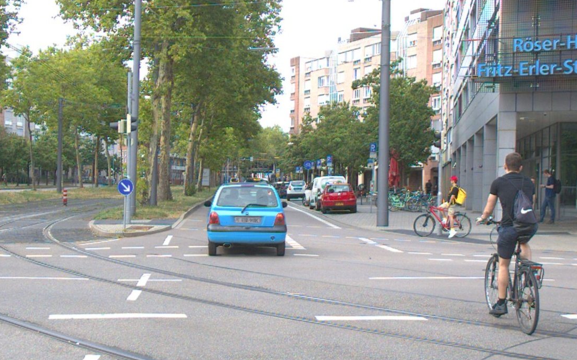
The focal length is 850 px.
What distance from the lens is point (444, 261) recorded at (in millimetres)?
17258

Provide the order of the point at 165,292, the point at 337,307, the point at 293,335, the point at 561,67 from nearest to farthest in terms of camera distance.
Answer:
the point at 293,335, the point at 337,307, the point at 165,292, the point at 561,67

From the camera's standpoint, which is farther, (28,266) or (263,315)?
(28,266)

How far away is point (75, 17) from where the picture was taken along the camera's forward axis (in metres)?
34.6

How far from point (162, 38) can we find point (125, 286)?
75.1ft

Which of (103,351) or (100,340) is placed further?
(100,340)

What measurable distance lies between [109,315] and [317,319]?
7.98ft

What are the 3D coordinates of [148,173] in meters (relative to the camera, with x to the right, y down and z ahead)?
(-5.63, -0.25, 33.71)

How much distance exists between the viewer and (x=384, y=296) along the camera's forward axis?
11782mm

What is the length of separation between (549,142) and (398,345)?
29.1m

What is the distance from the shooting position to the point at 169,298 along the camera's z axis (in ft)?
36.7

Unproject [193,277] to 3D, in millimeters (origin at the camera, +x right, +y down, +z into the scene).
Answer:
(-1574, 1532, 13956)

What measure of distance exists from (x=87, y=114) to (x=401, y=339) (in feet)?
236

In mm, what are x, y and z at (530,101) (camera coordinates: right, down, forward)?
(8238, -2540, 29549)

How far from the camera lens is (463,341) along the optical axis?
8771 millimetres

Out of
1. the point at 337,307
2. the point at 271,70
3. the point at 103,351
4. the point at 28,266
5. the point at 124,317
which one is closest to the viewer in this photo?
the point at 103,351

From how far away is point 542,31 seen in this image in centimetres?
2896

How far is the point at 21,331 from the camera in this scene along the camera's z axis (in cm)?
867

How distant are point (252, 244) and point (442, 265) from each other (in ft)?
11.9

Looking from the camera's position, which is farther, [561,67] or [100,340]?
[561,67]

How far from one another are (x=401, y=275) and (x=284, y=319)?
15.7 ft

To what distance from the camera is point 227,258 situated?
54.8 feet

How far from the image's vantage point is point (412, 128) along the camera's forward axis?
5847cm
